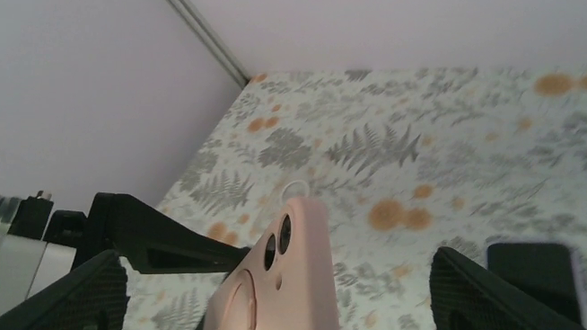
how far should the hand go to the side and up or down to be in front of the pink phone case at 273,307
Measure in cm. A rough figure will do. left 0, then down 5
what's the side-to-side gap from the fingers to the black phone at 532,265
Measure in cm. A rough figure will do. right 24
How far from the camera would you say the black phone at 532,265 is, in cm? A rough figure will do. 36
Estimate the camera's range to the pink phone case at 273,307. Measure in cm. A rough figure will do. 15
